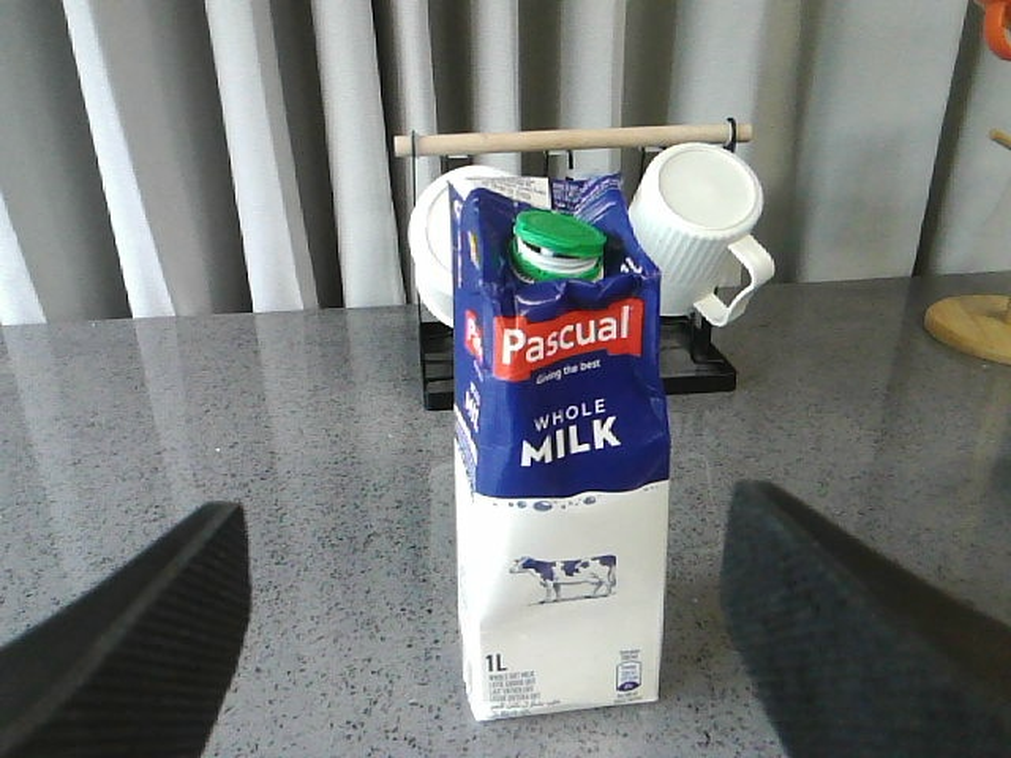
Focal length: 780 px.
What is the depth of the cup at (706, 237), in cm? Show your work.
Physical size ≈ 12.0 cm
Edge pixels: (676, 145), (734, 319)
Size in pixels = √((734 − 676)² + (319 − 145)²) = 183 px
Distance = focal length × physical size / size in pixels = 780 × 12.0 / 183 = 51.1 cm
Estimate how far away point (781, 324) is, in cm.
66.3
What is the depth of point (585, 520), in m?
0.265
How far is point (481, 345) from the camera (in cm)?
24.7
